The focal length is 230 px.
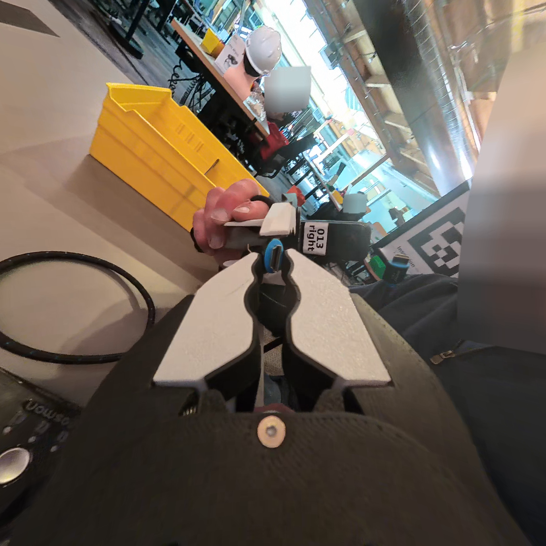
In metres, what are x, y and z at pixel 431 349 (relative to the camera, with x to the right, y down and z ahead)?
(0.235, 0.114, 0.340)

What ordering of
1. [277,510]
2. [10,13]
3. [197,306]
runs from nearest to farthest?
[277,510] < [197,306] < [10,13]

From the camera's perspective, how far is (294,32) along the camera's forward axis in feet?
16.25

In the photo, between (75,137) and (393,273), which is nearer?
(393,273)

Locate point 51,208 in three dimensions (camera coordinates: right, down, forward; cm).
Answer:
(-23.9, -7.0, 24.7)

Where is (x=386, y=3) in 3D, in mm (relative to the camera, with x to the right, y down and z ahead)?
(1416, -3346, 2847)

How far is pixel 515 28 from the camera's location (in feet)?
8.39

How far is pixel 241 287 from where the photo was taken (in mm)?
97

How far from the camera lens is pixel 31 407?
0.14 meters

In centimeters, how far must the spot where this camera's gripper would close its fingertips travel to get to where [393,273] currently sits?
20.3

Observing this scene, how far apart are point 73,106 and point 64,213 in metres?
0.24

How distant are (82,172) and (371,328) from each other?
397mm

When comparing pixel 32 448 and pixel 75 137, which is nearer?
pixel 32 448

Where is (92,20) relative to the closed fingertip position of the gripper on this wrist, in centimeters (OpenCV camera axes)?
(-189.6, -264.3, 226.0)

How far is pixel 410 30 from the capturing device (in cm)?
294.5

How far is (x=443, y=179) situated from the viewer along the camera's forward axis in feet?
13.97

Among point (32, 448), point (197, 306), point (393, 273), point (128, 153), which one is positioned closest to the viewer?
point (197, 306)

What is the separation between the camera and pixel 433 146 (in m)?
3.96

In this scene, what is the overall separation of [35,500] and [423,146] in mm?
5365

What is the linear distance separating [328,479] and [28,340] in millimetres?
240

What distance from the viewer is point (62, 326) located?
198mm

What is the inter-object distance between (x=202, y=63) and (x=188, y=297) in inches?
73.53

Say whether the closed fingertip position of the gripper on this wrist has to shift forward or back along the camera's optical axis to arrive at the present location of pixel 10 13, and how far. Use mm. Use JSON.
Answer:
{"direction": "forward", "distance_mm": 234}

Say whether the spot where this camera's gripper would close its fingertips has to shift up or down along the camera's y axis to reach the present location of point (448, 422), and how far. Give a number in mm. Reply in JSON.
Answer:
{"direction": "down", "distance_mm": 46}

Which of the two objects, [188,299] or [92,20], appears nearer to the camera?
[188,299]

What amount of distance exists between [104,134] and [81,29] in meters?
3.13

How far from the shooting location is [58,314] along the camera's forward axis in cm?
19.9
